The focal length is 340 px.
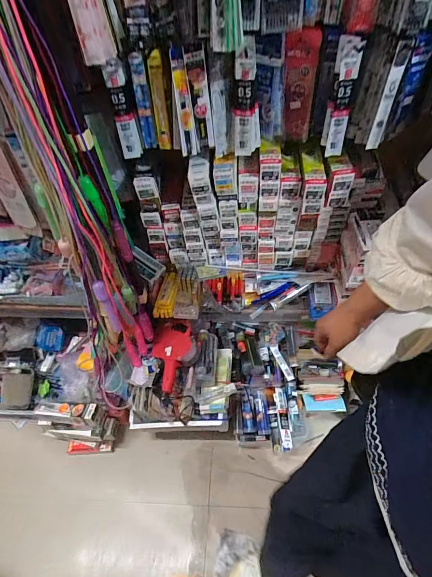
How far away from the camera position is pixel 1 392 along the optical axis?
1.043 m

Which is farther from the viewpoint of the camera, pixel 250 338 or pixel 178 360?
pixel 250 338

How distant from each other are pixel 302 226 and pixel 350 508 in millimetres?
613

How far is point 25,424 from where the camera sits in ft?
3.886

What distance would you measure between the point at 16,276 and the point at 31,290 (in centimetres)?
7.8

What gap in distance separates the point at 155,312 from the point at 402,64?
736 mm

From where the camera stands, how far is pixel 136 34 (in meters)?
0.606

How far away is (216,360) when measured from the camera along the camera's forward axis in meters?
0.998

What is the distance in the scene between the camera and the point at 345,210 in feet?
2.721

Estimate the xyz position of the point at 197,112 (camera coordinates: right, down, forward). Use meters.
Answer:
(-0.033, -0.322, 0.678)

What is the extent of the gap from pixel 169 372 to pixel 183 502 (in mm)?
426

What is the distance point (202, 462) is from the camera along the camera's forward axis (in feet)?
3.437

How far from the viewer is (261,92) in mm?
671

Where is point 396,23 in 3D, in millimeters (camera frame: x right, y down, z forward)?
(289, -416, 584)

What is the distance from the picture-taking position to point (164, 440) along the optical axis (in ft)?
3.538

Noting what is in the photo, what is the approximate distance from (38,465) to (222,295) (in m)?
0.855

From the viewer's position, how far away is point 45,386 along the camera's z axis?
44.34 inches

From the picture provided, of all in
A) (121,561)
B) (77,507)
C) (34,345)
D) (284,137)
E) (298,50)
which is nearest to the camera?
(298,50)

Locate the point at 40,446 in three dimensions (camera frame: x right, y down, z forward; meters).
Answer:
(-0.609, 0.560, 1.152)

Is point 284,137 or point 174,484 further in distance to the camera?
point 174,484

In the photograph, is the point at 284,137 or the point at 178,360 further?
the point at 178,360

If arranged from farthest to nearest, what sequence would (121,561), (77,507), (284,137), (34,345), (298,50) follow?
(34,345) > (77,507) > (121,561) > (284,137) > (298,50)

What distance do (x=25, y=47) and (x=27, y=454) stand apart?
117.0 cm
